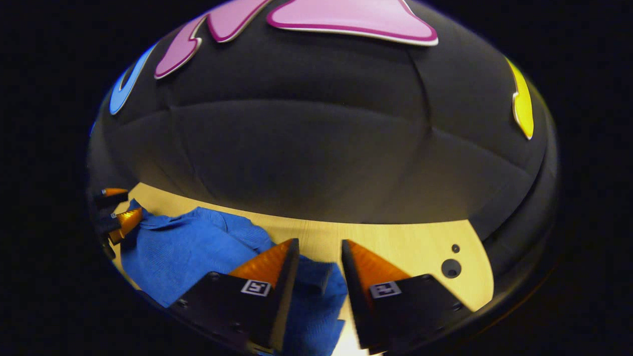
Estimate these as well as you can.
Ranking point (220, 199) and point (245, 105) by distance from the camera, which comes out farther?
Point (220, 199)

Is point (359, 190) farther from the camera than point (343, 102), or is it the other way around?
Point (359, 190)

From this vantage point, how far off is point (285, 201)?
253mm

Which of point (350, 130) and point (281, 202) is the camera farther from?
Point (281, 202)

